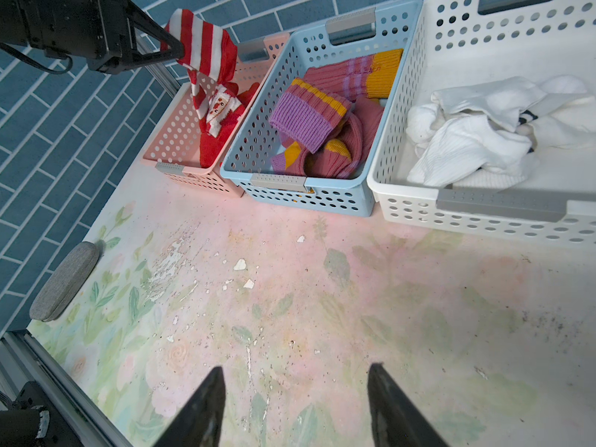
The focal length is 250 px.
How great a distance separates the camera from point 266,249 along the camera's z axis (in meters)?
0.370

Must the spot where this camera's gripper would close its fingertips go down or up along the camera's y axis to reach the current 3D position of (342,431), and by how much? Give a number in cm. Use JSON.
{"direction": "down", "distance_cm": 13.4}

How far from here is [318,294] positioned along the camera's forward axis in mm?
309

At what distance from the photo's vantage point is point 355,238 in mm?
324

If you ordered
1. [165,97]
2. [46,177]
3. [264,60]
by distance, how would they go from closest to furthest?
[264,60] → [46,177] → [165,97]

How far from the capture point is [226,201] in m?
0.455

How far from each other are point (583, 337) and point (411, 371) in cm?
13.7

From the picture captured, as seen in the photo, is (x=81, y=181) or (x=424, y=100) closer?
(x=424, y=100)

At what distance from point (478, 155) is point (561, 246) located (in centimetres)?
11.1

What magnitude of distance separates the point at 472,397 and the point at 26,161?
2.803 ft

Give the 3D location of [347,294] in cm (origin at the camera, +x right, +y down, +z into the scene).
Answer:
(5.8, 7.9, 29.6)

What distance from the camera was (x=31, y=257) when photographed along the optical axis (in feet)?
1.820

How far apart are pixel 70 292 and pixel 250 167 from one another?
1.468 feet

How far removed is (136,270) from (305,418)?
391mm

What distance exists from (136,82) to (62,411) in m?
0.737

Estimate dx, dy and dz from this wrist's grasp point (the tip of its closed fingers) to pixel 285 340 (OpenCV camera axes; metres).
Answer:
(-0.012, 0.078, 0.204)

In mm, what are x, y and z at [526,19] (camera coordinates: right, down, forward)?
(287, -239, 336)

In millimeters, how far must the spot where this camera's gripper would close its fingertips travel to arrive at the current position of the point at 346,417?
201

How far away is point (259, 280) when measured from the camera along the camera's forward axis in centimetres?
35.0

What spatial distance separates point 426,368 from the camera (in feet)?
0.785

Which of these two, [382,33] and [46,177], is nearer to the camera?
[382,33]

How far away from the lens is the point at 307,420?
0.253 meters

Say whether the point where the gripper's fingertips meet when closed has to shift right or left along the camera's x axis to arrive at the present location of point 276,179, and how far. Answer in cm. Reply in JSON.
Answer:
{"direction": "left", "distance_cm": 2.3}

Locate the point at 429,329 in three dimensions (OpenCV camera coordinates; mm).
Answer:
(130, 99, 253)

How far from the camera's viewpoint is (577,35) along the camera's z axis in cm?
32.8

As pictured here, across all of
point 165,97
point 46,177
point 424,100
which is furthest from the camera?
point 165,97

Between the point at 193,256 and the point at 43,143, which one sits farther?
the point at 43,143
